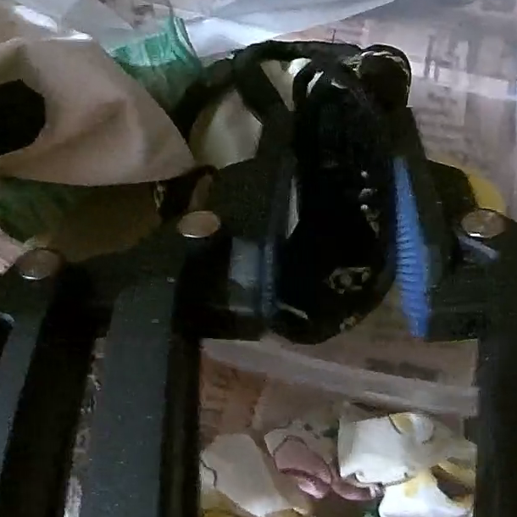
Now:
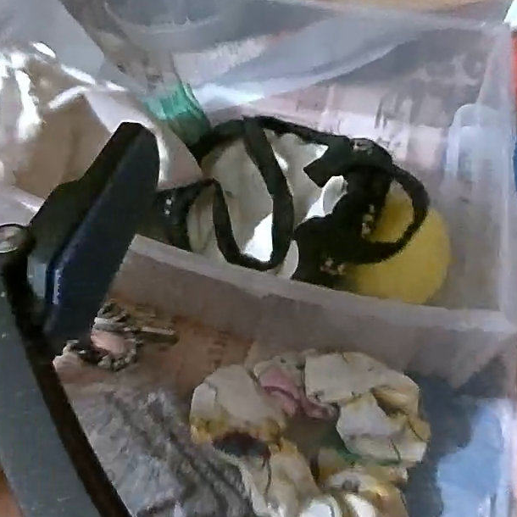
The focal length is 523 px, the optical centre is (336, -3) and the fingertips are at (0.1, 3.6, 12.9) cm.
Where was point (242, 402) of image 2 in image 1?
[251, 487]
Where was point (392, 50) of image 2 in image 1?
out of view
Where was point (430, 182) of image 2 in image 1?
[498, 155]
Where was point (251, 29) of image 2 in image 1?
out of view
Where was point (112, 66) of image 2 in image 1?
out of view
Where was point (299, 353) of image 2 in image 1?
[329, 410]
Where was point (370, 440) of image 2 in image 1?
out of view
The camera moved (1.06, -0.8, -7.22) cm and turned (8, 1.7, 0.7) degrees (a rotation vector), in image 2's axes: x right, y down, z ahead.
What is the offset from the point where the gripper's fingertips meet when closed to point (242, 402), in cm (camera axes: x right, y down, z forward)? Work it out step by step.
In image 1: (251, 487)
Lens distortion: too large to triangulate
Depth ≈ 14.0 cm
Right of the camera ≈ -3.3 cm
Down from the camera ≈ 14.2 cm
Offset = (right, down, depth) - fingertips = (-3.3, 14.2, 14.0) - (0.1, 3.6, 12.9) = (-3.4, 10.6, 1.1) cm
Between the fingers? no
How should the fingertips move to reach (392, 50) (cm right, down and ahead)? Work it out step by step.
In image 1: out of view, so can't triangulate
Depth ≈ 29.1 cm
Right of the camera = (x - centre x) * depth / focal length = (392 - 336) * 29.1 / 523 = 3.1 cm
Down from the camera = (y - centre y) * depth / focal length = (50 - (-3)) * 29.1 / 523 = 2.9 cm
Offset = (right, down, depth) - fingertips = (3.1, 2.9, 29.1) - (0.1, 3.6, 12.9) = (3.0, -0.7, 16.2) cm
Between the fingers? no
